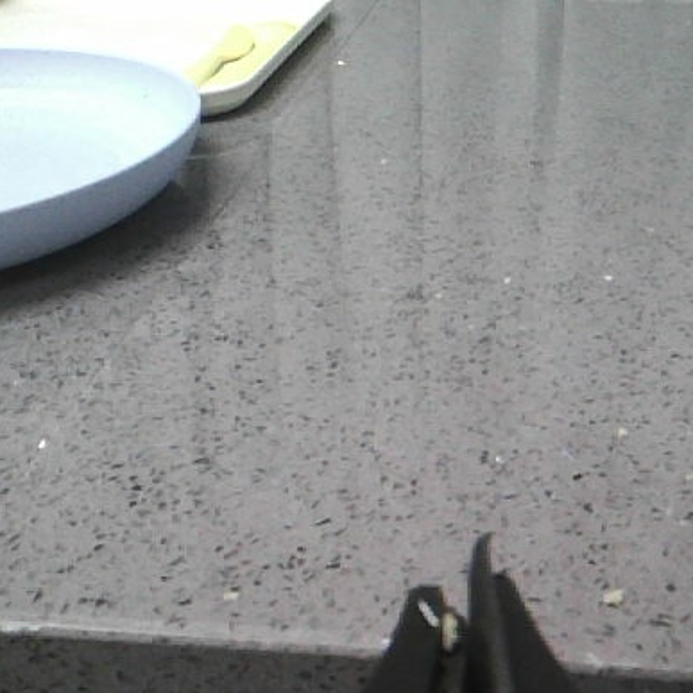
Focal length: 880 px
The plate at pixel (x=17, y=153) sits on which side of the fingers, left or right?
left
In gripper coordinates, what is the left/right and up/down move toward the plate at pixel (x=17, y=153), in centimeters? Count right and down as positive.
[-19.2, -3.9]
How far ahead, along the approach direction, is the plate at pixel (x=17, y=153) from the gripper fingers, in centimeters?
30.2
